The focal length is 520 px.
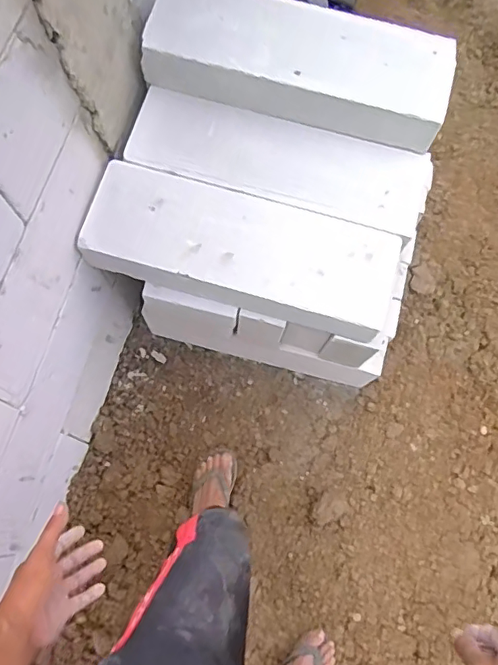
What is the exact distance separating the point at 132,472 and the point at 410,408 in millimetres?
730

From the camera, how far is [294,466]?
1.30m

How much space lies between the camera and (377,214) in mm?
976

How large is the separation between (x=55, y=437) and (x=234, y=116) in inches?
28.61

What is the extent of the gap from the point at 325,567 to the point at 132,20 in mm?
1246

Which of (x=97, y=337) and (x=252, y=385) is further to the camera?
(x=252, y=385)

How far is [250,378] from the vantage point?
4.425 ft

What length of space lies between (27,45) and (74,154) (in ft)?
0.67

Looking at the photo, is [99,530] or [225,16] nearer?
[225,16]

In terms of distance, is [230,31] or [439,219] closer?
[230,31]

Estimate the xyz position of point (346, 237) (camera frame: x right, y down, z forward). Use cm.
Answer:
(18.3, -17.7, 97.1)

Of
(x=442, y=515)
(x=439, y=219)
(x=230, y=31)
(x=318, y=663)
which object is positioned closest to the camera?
(x=230, y=31)

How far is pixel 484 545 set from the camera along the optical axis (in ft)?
4.46

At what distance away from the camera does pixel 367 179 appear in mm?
986

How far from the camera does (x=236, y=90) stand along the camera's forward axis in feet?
3.15

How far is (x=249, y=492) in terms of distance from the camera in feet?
4.19

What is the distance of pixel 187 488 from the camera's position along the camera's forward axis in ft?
4.17

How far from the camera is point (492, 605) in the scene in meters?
1.35

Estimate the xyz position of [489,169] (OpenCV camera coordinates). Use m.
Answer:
(0.733, -0.495, 1.583)

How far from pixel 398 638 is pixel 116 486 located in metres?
0.75

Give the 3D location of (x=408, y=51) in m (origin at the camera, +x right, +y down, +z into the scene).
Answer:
(0.289, -0.509, 0.942)

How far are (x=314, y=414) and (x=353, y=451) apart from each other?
5.33 inches

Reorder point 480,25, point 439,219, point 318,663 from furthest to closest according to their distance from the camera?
point 480,25, point 439,219, point 318,663
